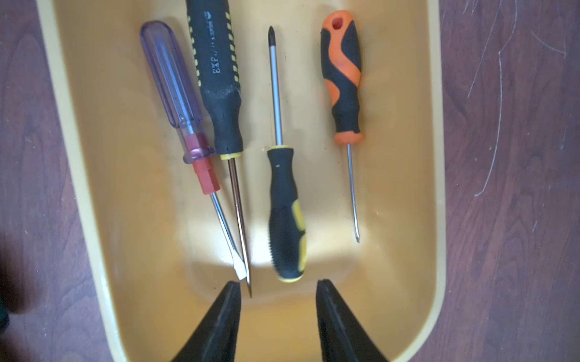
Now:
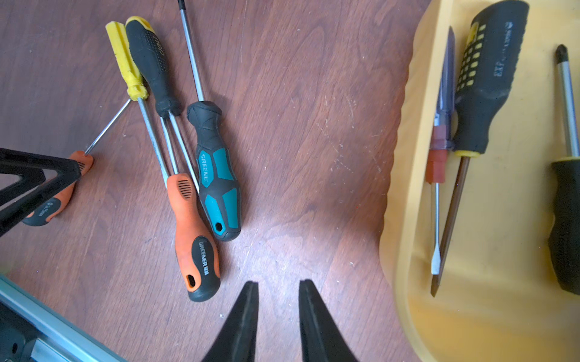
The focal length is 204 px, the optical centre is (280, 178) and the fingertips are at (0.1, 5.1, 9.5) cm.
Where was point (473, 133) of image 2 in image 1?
[222, 136]
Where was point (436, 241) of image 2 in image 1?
[230, 247]
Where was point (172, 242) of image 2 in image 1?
out of view
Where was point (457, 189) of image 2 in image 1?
[234, 192]
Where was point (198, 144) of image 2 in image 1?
out of view
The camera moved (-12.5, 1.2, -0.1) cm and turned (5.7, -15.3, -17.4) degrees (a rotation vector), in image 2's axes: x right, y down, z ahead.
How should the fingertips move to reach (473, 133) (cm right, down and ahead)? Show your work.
Same point in image 1: (222, 136)
Lens distortion: small
With the camera's turn undone = (222, 136) rotated by (-5.7, 15.3, 17.4) degrees = (289, 151)
Shift in x = 289 - 473 = -184 px
Pixels from centre = 289 - 280 = 9 px
Depth = (focal length * move right - pixels from centre * move ahead) / shift = (204 * (-12.5) - 9 * (-0.1)) / (-184) = (-2550 - (-0.9)) / (-184) = -2549.1 / (-184) = 13.9 cm
Right of the camera: about 13.2 cm
Down from the camera: about -2.8 cm
Offset = (right, down, depth) - fingertips = (13.2, -2.8, 13.9) - (0.1, 5.1, 9.5) = (13.1, -7.9, 4.4) cm
Between the fingers? no
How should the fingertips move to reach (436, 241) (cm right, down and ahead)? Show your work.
Same point in image 1: (230, 247)
Lens distortion: small
With the camera's turn undone = (230, 247) rotated by (-5.7, 15.3, 17.4) degrees = (263, 257)
Shift in x = 263 - 436 = -173 px
Pixels from centre = 263 - 280 = -17 px
Depth = (focal length * move right - pixels from centre * move ahead) / shift = (204 * (-12.5) - (-17) * (-0.1)) / (-173) = (-2550 - 1.7) / (-173) = -2551.7 / (-173) = 14.7 cm
Right of the camera: about 11.3 cm
Down from the camera: about 4.3 cm
Offset = (right, down, depth) - fingertips = (11.3, 4.3, 14.7) - (0.1, 5.1, 9.5) = (11.2, -0.8, 5.2) cm
Between the fingers? no
